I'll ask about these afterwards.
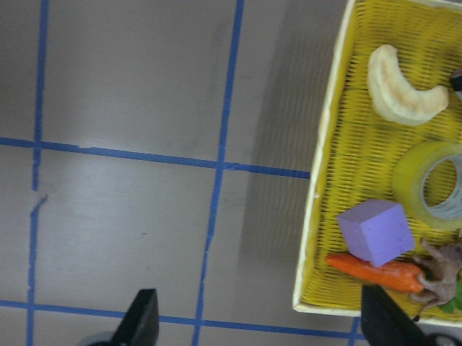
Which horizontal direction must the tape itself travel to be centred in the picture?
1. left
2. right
1
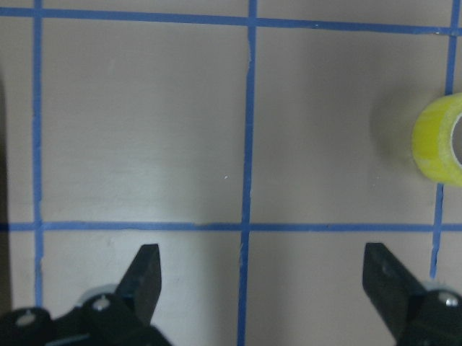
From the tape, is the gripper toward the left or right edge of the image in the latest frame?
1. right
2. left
2
